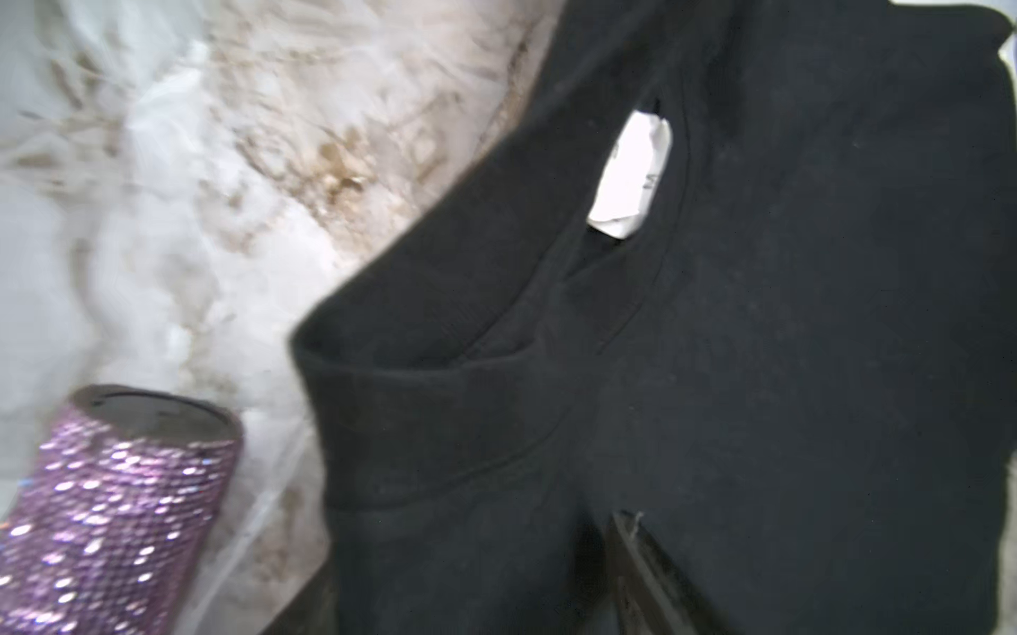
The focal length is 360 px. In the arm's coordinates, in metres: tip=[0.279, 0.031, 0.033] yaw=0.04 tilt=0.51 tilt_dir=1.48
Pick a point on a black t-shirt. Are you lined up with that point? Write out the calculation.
Black t-shirt: at (747, 373)
Where the gripper would land: (498, 490)
Offset right in the picture ≈ 0.076 m
Offset up in the picture ≈ 0.037 m
Picture right, in the arm's axes = (cos(yaw), sin(yaw)) = (cos(0.04), sin(0.04)) = (0.999, 0.040)
Picture up, in the arm's axes = (-sin(yaw), cos(yaw)) = (-0.040, 0.999)
Move = offset right × picture right + offset up × picture up = 0.076 × (0.999, 0.040) + 0.037 × (-0.040, 0.999) = (0.074, 0.040) m
New position = tip + move = (0.279, 0.031) + (0.074, 0.040) = (0.353, 0.071) m
Distance to move = √(0.074² + 0.040²) = 0.084 m
Lined up (within 0.02 m)? 0.084 ≥ 0.02, so no
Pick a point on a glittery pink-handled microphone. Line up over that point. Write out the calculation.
Glittery pink-handled microphone: at (104, 530)
Where the gripper would land: (498, 490)
Offset right in the picture ≈ -0.089 m
Offset up in the picture ≈ 0.008 m (measured in the arm's xy plane; from this camera angle, the point appears below the landing spot)
Picture right, in the arm's axes = (cos(yaw), sin(yaw)) = (cos(0.04), sin(0.04)) = (0.999, 0.040)
Picture up, in the arm's axes = (-sin(yaw), cos(yaw)) = (-0.040, 0.999)
Move = offset right × picture right + offset up × picture up = -0.089 × (0.999, 0.040) + 0.008 × (-0.040, 0.999) = (-0.089, 0.004) m
New position = tip + move = (0.279, 0.031) + (-0.089, 0.004) = (0.190, 0.035) m
Distance to move = √((-0.089)² + 0.004²) = 0.089 m
Lined up to begin with (within 0.02 m)? 0.089 ≥ 0.02, so no
